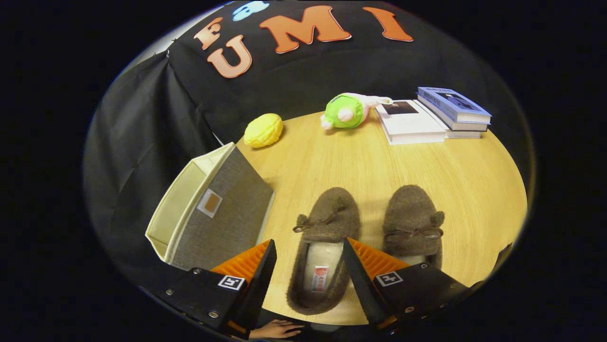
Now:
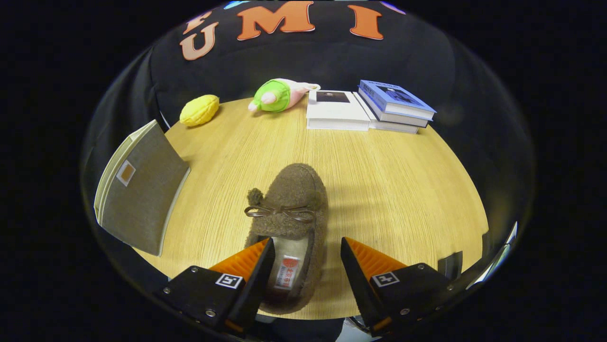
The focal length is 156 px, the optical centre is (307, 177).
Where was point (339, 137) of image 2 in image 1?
[423, 150]
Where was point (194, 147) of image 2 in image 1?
[271, 169]
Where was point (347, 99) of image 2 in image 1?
[414, 110]
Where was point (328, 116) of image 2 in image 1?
[408, 130]
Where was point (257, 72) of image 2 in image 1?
[311, 87]
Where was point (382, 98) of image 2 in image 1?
[451, 107]
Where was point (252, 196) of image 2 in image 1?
[382, 223]
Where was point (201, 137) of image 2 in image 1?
[275, 158]
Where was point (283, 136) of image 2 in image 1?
[371, 153]
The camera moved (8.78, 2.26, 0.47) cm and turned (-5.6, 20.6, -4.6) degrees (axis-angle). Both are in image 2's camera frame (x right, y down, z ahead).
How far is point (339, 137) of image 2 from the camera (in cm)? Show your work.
In image 1: (423, 150)
Lens distortion: too large to triangulate
Depth by eye ≈ 35.8 cm
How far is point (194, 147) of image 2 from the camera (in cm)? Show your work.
In image 1: (271, 169)
Lens distortion: too large to triangulate
Depth by eye ≈ 39.2 cm
